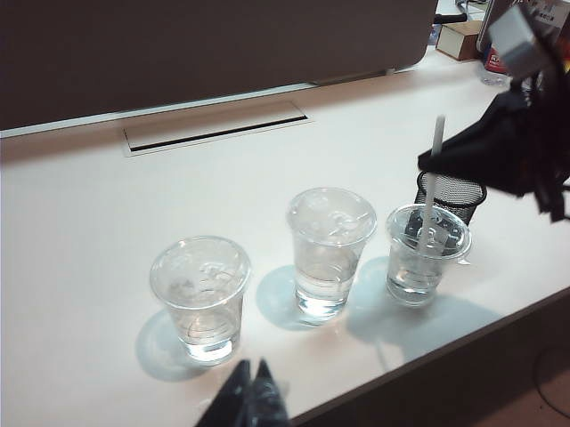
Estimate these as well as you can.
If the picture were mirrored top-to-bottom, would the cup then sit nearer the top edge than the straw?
yes
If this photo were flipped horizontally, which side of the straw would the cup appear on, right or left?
right
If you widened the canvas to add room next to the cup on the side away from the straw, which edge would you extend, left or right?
left
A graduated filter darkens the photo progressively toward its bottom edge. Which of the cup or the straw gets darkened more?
the cup
